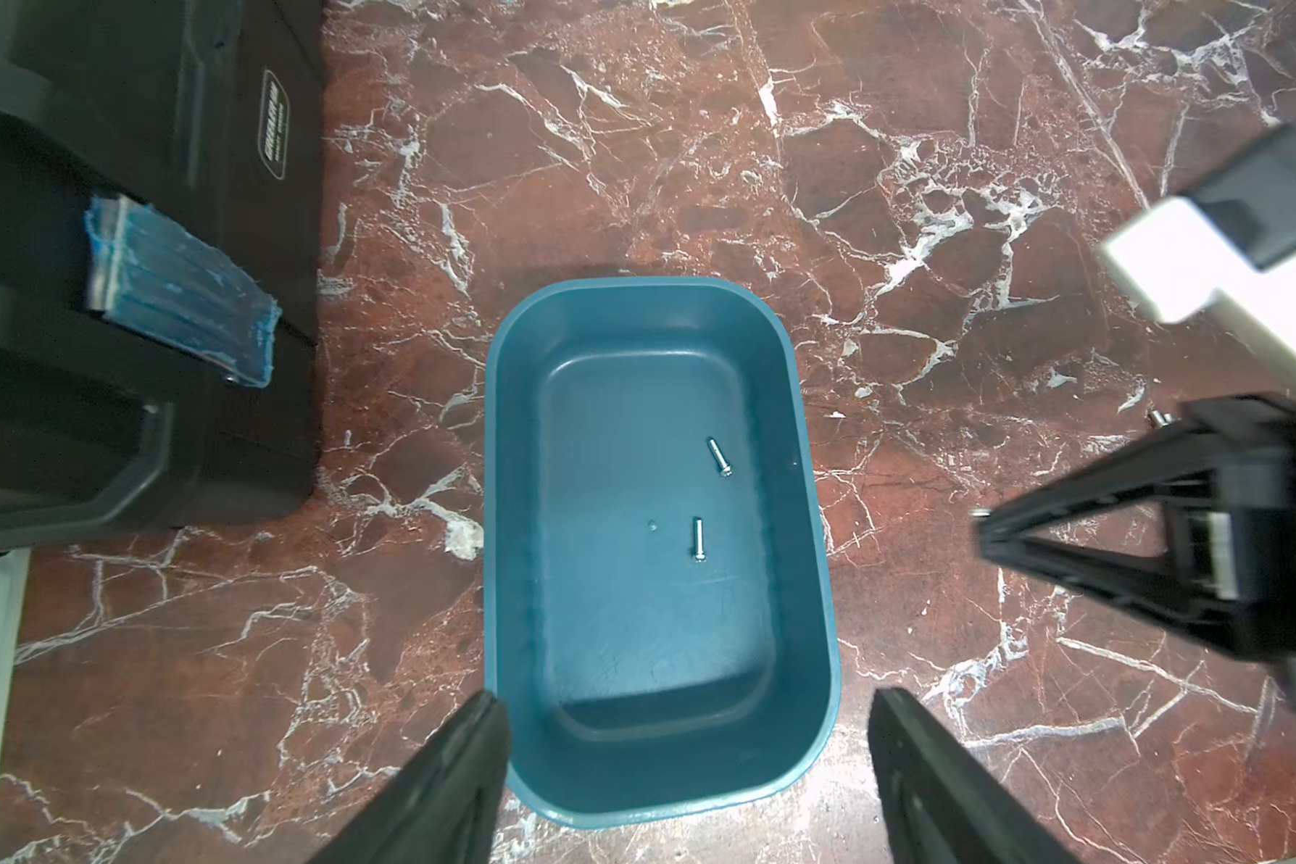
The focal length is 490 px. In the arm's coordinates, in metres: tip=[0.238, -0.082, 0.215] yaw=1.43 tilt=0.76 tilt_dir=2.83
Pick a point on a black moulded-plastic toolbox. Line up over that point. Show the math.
Black moulded-plastic toolbox: pixel (146, 95)
Where the gripper would land: (633, 623)
Offset right in the picture ≈ -0.207 m
Offset up in the picture ≈ 0.198 m
Picture right, in the arm's axes = (cos(yaw), sin(yaw)) = (cos(1.43), sin(1.43)) = (0.140, 0.990)
Picture up, in the arm's axes = (-sin(yaw), cos(yaw)) = (-0.990, 0.140)
Move = offset right * picture right + offset up * picture up = -0.207 * (0.140, 0.990) + 0.198 * (-0.990, 0.140) = (-0.225, -0.177) m
Target = tip + move = (0.238, -0.082) + (-0.225, -0.177) = (0.013, -0.259) m
Distance to move = sqrt((-0.225)^2 + (-0.177)^2) = 0.286 m
Lined up before the move (within 0.02 m)? 0.286 >= 0.02, so no
